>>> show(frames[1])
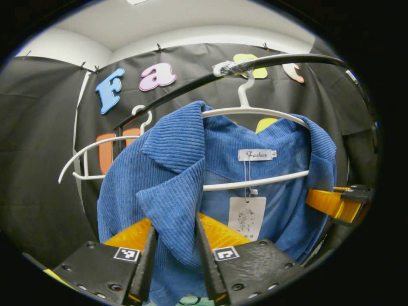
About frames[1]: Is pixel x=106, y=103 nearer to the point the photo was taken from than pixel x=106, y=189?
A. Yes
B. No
B. No
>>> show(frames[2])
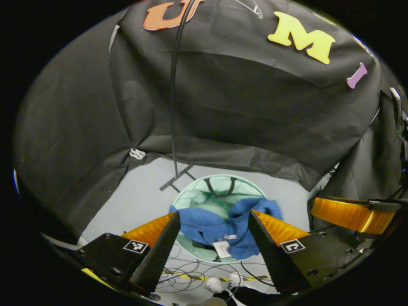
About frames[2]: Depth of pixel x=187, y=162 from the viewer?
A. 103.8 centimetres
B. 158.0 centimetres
A. 103.8 centimetres
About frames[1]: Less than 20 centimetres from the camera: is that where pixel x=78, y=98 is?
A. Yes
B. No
B. No
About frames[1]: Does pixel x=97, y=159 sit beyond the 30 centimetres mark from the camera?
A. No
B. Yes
B. Yes
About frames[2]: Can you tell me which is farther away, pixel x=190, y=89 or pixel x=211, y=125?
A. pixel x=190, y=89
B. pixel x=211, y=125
B. pixel x=211, y=125
